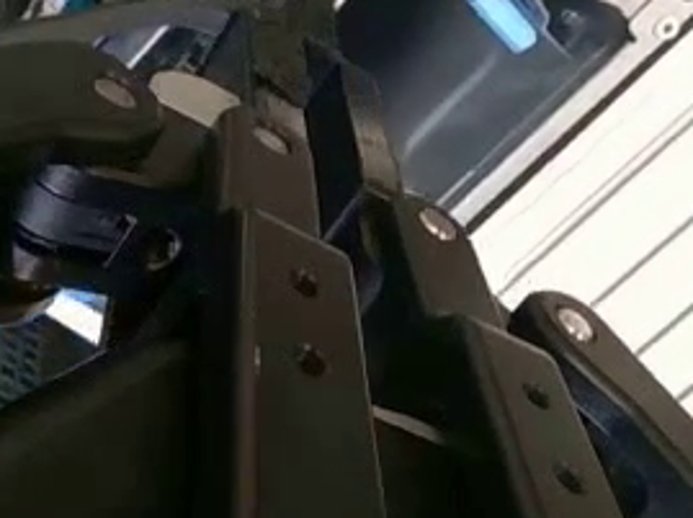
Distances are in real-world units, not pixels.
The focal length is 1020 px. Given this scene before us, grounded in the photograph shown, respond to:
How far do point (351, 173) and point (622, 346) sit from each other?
0.133 ft

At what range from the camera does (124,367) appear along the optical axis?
0.277 feet

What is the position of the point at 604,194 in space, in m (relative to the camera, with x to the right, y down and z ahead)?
(0.106, -0.028, 0.433)

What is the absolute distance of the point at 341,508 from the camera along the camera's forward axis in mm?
73

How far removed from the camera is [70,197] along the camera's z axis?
0.339ft

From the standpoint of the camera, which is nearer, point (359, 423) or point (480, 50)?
point (359, 423)

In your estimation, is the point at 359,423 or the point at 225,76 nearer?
the point at 359,423

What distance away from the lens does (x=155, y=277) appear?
110 millimetres

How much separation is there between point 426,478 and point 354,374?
12 millimetres

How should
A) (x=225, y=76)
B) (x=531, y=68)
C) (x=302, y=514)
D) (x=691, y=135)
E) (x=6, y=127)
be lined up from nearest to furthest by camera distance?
1. (x=302, y=514)
2. (x=6, y=127)
3. (x=225, y=76)
4. (x=531, y=68)
5. (x=691, y=135)

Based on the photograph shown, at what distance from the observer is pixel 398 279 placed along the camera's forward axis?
116 mm

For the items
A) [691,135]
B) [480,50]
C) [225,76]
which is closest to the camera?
[225,76]

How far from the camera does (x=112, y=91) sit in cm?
10.9

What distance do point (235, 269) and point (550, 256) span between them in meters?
0.366

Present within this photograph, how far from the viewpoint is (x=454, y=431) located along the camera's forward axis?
0.315ft

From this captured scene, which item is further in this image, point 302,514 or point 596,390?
point 596,390

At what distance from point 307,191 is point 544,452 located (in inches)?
1.62

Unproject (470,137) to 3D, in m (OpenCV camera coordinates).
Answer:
(0.028, -0.028, 0.235)

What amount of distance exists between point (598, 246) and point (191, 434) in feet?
1.261

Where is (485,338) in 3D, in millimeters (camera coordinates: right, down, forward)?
(13, 7, 100)

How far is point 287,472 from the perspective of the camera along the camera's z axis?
73 millimetres

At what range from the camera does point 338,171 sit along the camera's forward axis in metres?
0.140

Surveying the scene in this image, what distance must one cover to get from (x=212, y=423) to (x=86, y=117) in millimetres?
41
